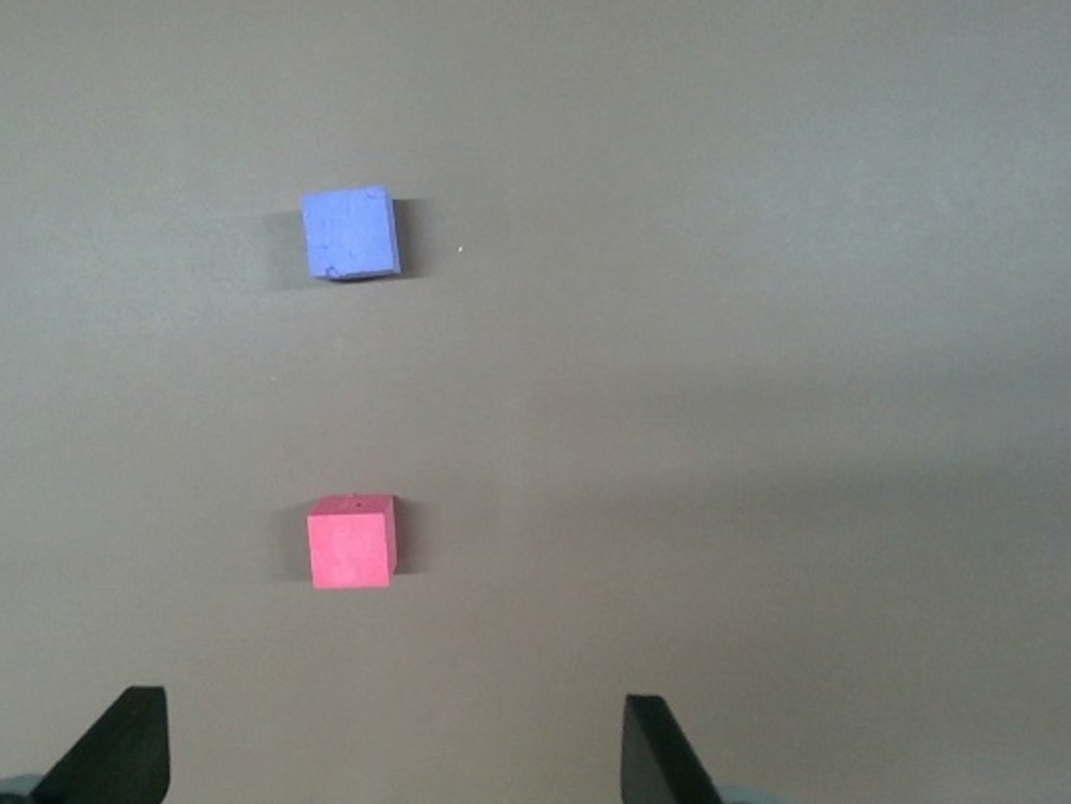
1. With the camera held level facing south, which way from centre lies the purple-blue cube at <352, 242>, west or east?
east
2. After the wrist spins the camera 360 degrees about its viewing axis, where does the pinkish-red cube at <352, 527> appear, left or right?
left
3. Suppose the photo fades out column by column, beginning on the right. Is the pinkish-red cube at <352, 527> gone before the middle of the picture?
no
